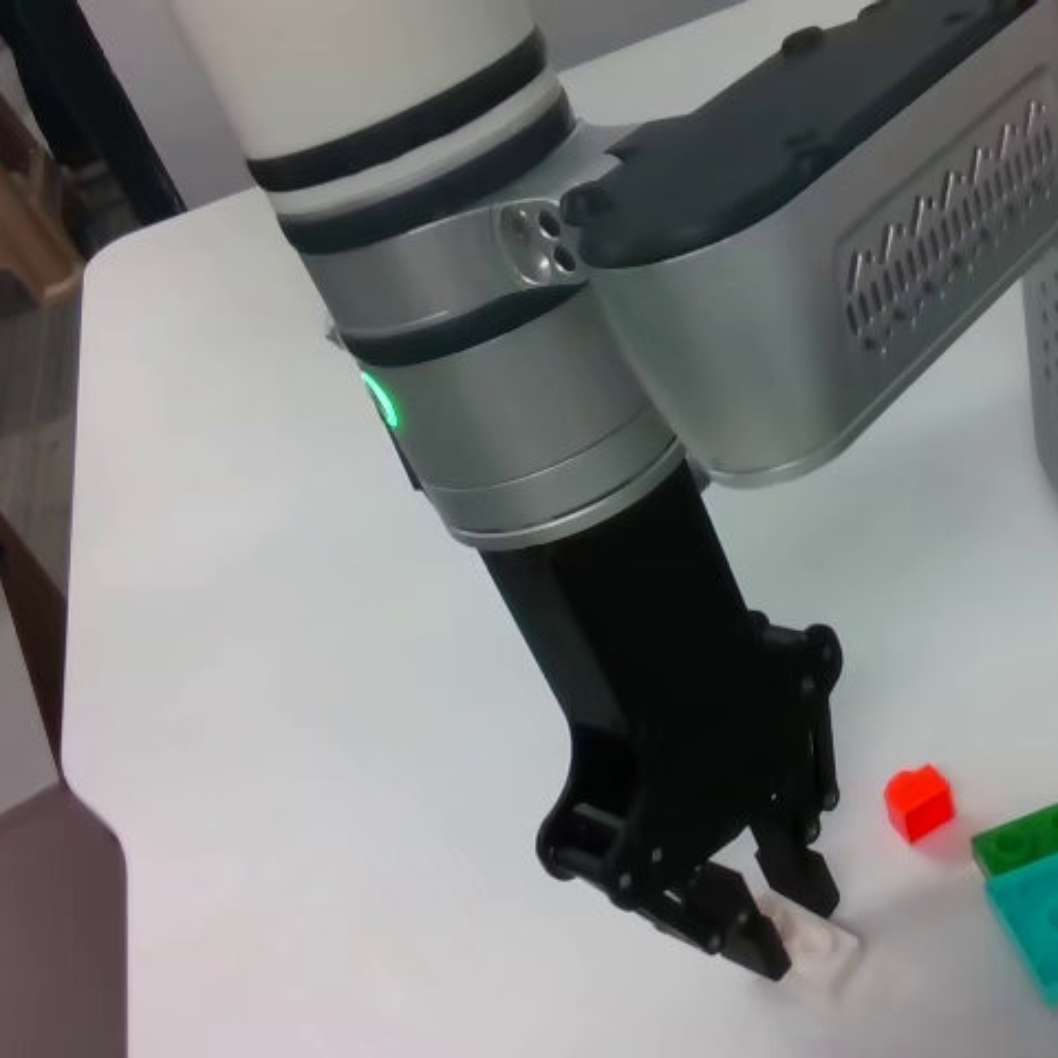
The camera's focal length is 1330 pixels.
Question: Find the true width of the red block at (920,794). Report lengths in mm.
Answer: I'd estimate 17 mm.

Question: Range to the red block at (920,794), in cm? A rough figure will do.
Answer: 36 cm from the camera.

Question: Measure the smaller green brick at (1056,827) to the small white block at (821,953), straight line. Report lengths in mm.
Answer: approx 70 mm

